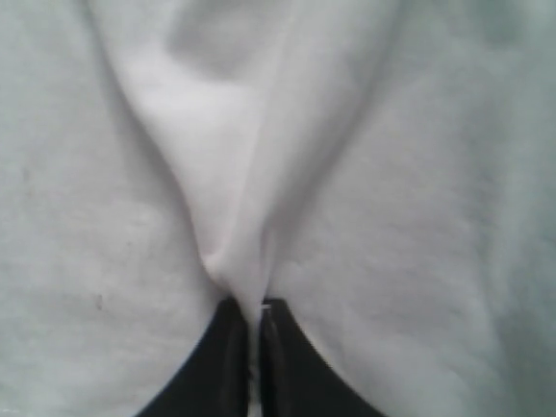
the fabric near column 349, row 153 L/R of the gripper: right
the fabric near column 349, row 153 forward separation from the gripper tips along the approach axis (centimetres): 0.9
